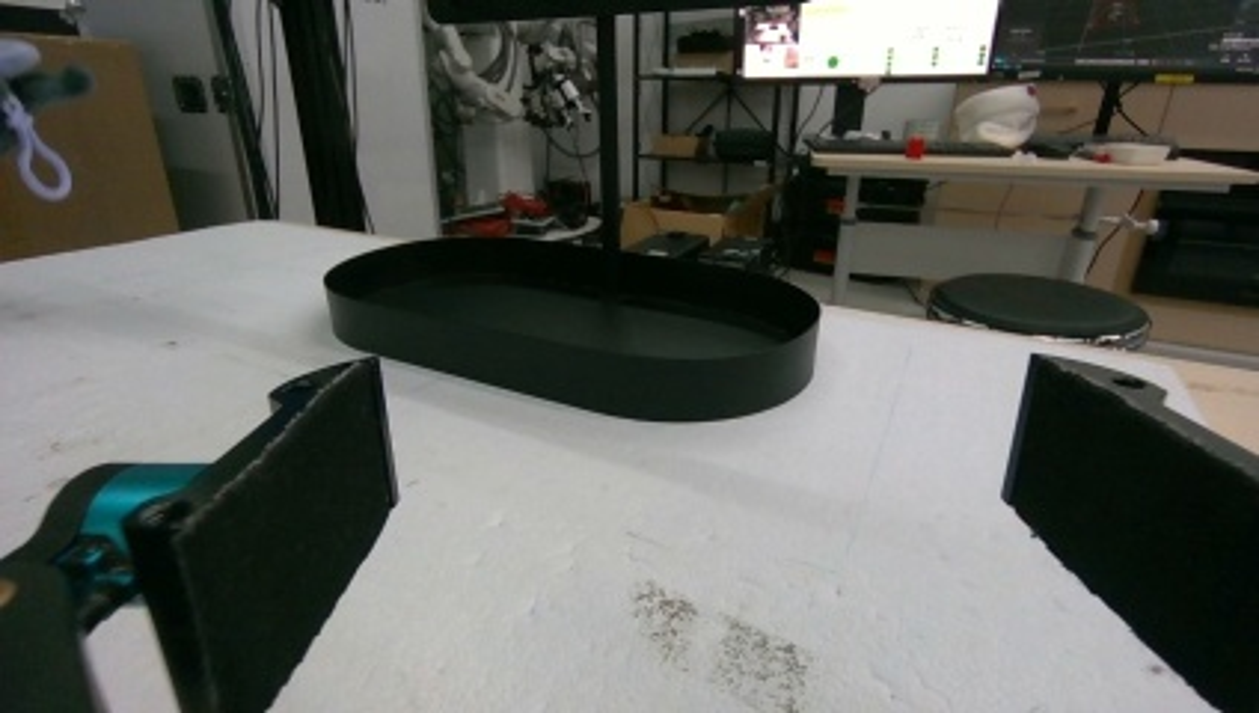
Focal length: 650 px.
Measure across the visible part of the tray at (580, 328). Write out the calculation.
Physical size ≈ 25.5 cm
Edges: (328, 293), (814, 361)
Size in the image = √((814 − 328)² + (361 − 293)²) = 491 px
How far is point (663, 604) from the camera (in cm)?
18.2
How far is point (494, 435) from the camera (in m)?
0.27
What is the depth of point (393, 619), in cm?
17.7
